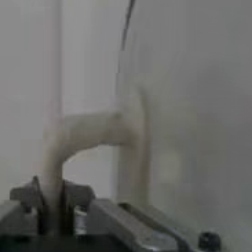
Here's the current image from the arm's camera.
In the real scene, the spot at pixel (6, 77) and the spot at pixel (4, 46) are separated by 1.4 in, point to point.
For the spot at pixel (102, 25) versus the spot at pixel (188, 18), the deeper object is the spot at pixel (102, 25).
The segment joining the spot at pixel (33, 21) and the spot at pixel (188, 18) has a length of 10.3 in.
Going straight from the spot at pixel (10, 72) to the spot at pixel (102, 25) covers 5.2 in.
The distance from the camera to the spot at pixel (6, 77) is 19.7 in.
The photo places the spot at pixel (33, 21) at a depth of 19.9 in.
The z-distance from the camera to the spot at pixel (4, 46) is 19.3 in.
